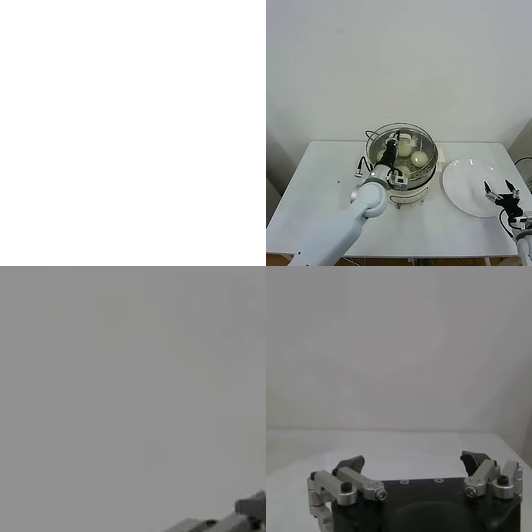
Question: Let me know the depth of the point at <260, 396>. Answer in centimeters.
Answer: 45.6

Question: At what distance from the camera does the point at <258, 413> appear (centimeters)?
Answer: 45.5

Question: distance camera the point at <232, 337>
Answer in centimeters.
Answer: 46.8

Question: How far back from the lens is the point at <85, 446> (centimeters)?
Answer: 50.1

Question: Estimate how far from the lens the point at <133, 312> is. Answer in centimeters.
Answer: 50.0

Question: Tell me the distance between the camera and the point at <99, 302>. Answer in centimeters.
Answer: 51.2

